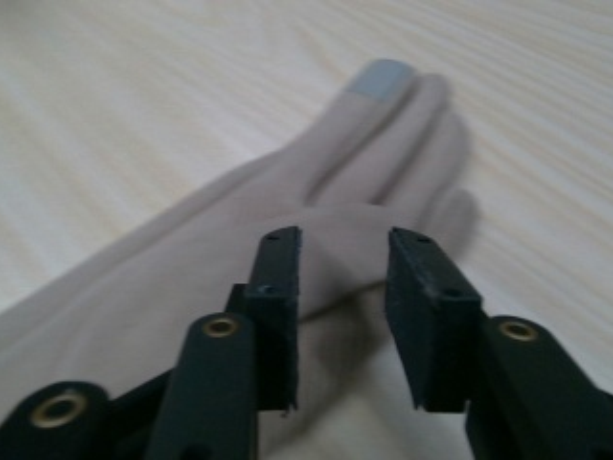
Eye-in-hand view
Locate the glove with one point. [184, 288]
